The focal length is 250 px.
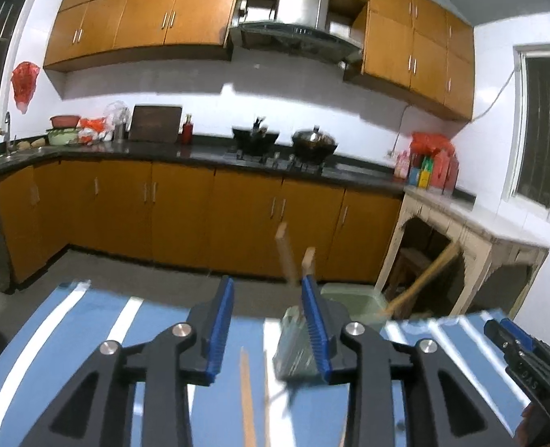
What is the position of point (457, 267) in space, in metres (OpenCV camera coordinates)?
(1.157, 0.279, 1.242)

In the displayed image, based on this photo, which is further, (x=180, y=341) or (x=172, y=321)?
(x=172, y=321)

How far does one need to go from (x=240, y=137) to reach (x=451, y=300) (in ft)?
5.87

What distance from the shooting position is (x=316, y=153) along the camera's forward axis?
158.5 centimetres

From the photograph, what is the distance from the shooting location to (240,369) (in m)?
0.33

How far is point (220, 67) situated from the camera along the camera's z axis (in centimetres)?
162.4

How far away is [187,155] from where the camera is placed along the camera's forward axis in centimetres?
137.3

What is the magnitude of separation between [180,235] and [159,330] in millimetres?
1181

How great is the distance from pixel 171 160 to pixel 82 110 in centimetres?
136.1

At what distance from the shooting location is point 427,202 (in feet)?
3.92

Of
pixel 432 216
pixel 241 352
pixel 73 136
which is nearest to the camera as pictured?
pixel 241 352

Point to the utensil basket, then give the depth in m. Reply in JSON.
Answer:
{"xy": [302, 347], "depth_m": 0.287}

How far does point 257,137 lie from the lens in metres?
1.46

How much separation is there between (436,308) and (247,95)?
2088mm

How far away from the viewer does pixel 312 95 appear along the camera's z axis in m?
1.76

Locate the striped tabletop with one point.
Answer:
[67,347]

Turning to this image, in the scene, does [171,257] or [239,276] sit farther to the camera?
[239,276]

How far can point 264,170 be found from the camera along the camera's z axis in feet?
4.49

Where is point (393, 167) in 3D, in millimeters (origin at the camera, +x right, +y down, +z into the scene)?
(1058, -494, 2010)
